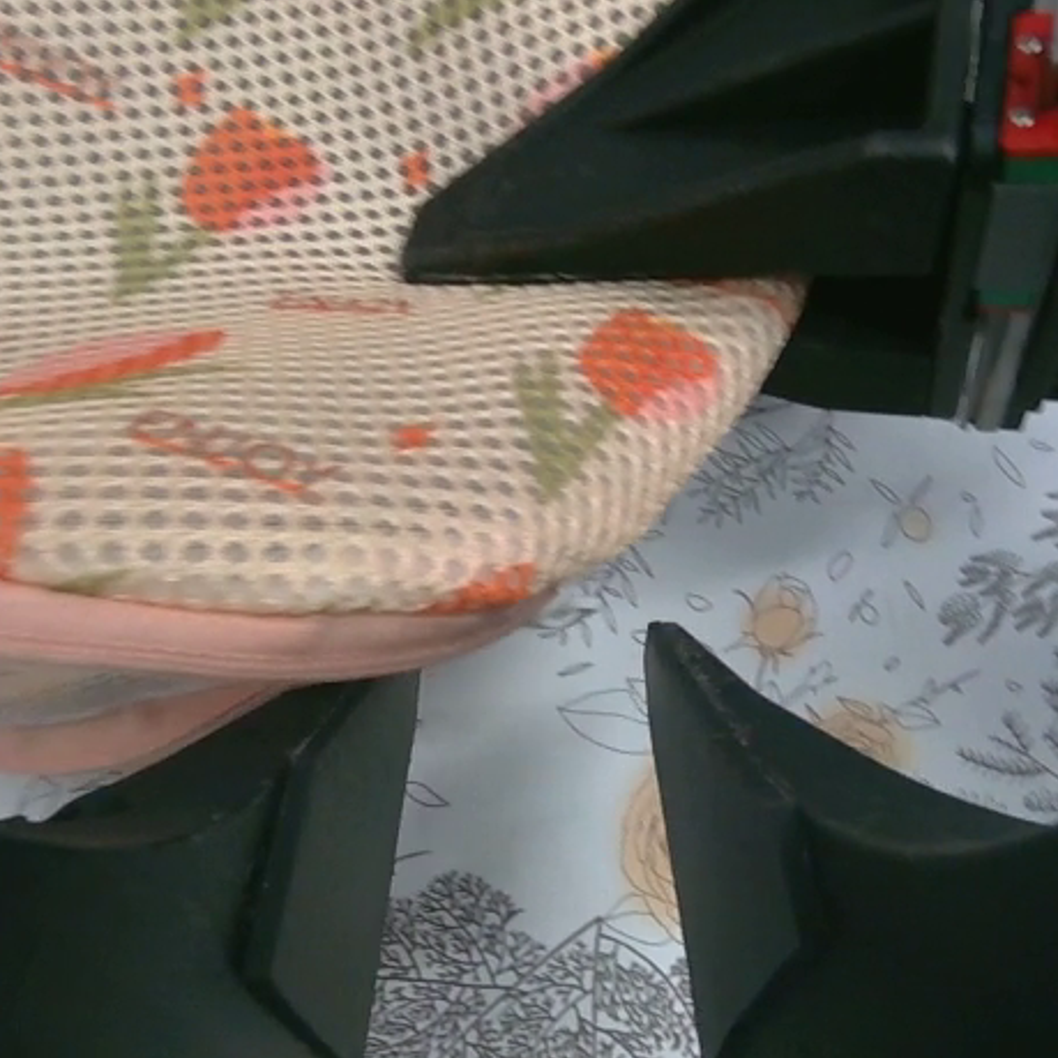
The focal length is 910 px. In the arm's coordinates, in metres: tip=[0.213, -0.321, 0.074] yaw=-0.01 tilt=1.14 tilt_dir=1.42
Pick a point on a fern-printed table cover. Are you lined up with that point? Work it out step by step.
Fern-printed table cover: pixel (1040, 618)
Where the gripper would land if lowered straight down: (464, 670)
Error right in the image ~ 0.152 m
Error up in the image ~ 0.017 m
Image right, in the arm's axes = (cos(yaw), sin(yaw)) = (cos(-0.01), sin(-0.01)) = (1.000, -0.010)
Image up, in the arm's axes = (-sin(yaw), cos(yaw)) = (0.010, 1.000)
Move = error right * image right + error up * image up = 0.152 * (1.000, -0.010) + 0.017 * (0.010, 1.000) = (0.152, 0.015) m
Goal = tip + move = (0.213, -0.321) + (0.152, 0.015) = (0.365, -0.306) m
Length of the move = sqrt(0.152**2 + 0.015**2) = 0.153 m
Lined up (within 0.02 m)? 0.153 >= 0.02, so no
